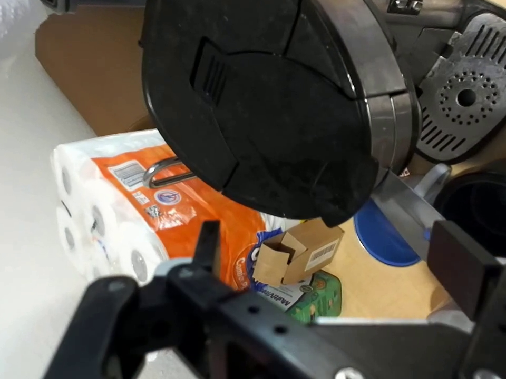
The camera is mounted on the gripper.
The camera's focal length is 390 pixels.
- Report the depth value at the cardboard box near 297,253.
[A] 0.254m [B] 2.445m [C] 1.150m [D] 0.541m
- [D] 0.541m
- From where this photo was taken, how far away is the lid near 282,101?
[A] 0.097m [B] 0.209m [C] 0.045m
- [B] 0.209m
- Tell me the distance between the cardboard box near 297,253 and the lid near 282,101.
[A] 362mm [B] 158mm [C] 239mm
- [A] 362mm
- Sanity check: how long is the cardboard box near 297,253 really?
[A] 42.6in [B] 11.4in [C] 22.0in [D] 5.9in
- [D] 5.9in
